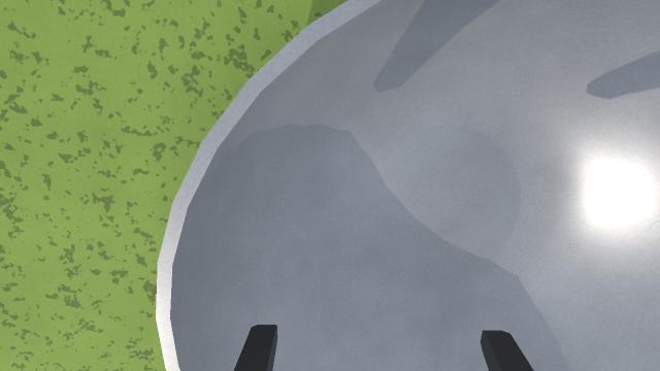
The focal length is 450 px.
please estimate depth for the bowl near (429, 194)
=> 156 mm
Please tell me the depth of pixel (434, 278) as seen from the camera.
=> 171 mm
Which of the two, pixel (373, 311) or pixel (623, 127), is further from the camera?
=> pixel (373, 311)
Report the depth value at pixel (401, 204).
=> 157 mm
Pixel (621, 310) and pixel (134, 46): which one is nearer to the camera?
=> pixel (134, 46)
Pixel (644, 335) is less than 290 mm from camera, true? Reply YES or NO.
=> YES
